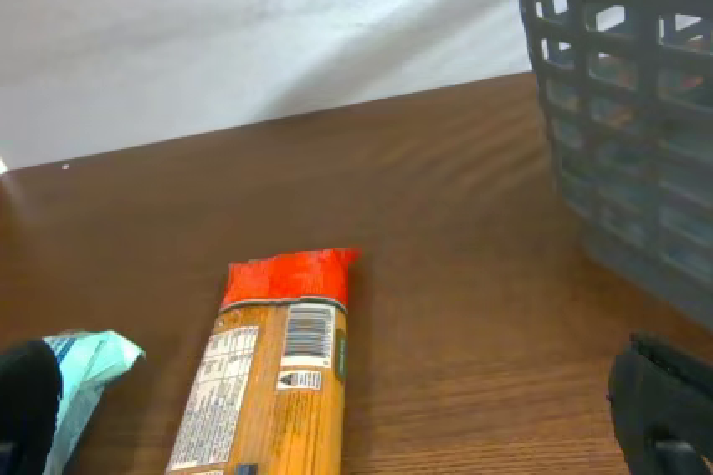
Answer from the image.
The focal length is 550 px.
Q: Is the teal packet at 97,357 rightward of where the gripper currently is?
A: No
Q: How far must I push the gripper forward so the fingertips line up with the teal packet at 97,357?
A: Approximately 6.5 inches
